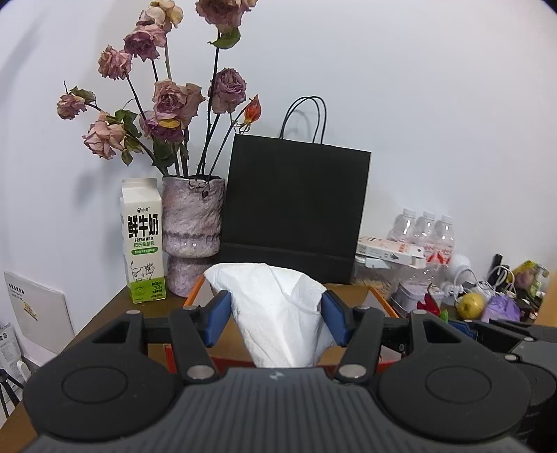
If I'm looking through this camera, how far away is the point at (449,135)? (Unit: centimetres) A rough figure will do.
It's roughly 53 centimetres from the lens.
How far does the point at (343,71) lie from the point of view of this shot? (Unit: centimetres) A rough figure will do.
Maybe 49 centimetres.
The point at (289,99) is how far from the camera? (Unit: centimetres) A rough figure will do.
Looks like 51 centimetres.
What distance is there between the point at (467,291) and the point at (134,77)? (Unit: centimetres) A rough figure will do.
It comes to 102 centimetres.
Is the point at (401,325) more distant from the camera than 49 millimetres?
Yes
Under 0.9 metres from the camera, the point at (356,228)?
Yes
